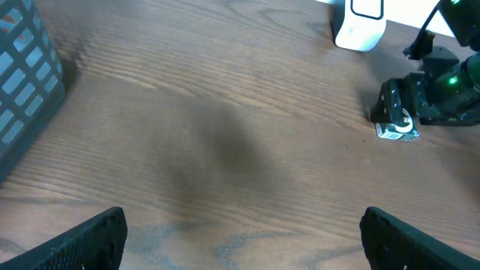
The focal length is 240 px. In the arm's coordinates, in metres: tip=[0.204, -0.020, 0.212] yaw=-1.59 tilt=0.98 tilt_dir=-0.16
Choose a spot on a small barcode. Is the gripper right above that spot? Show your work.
Small barcode: at (394, 136)
Going straight down, the gripper lands at: (202, 253)
Gap right in the image ≈ 0.306 m
Gap up in the image ≈ 0.183 m
Image right, in the arm's axes = (cos(yaw), sin(yaw)) = (cos(-1.59), sin(-1.59)) = (-0.019, -1.000)
Image up, in the arm's axes = (-sin(yaw), cos(yaw)) = (1.000, -0.019)
Move = gap right × image right + gap up × image up = 0.306 × (-0.019, -1.000) + 0.183 × (1.000, -0.019) = (0.177, -0.309) m
Target = tip + move = (0.204, -0.020) + (0.177, -0.309) = (0.381, -0.329) m
Length of the move = √(0.177² + (-0.309)²) = 0.356 m
Lined up (within 0.02 m)? 0.356 ≥ 0.02, so no
